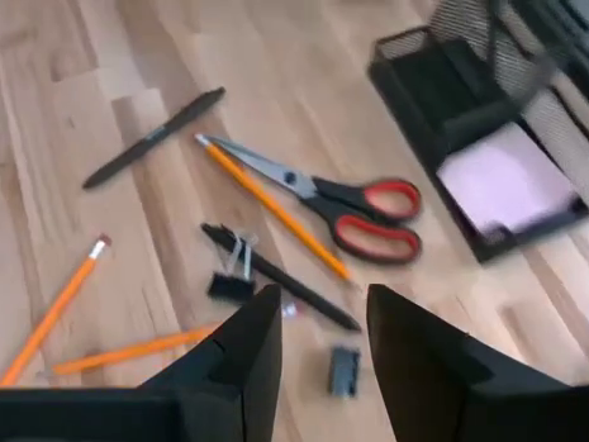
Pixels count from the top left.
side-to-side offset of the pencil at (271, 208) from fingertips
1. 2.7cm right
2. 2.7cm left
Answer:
2.
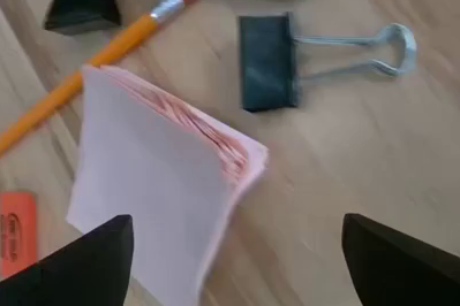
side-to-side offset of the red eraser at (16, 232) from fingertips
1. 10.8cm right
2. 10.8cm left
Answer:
2.
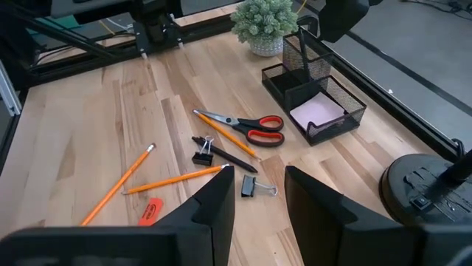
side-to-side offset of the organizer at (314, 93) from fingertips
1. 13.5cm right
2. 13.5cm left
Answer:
1.
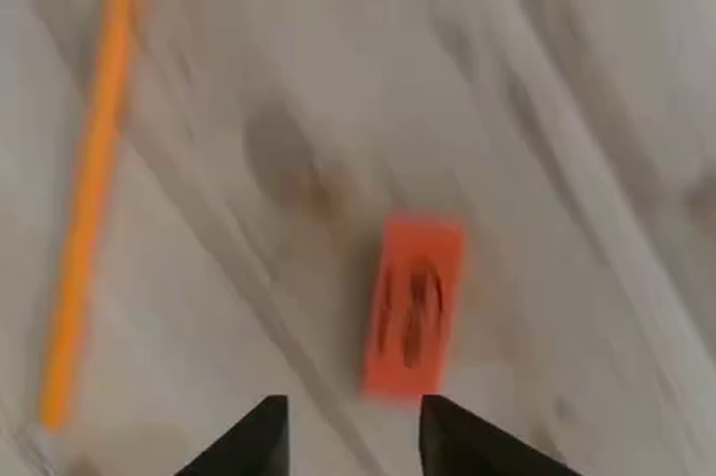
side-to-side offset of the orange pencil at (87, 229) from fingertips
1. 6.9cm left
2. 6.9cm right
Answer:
1.
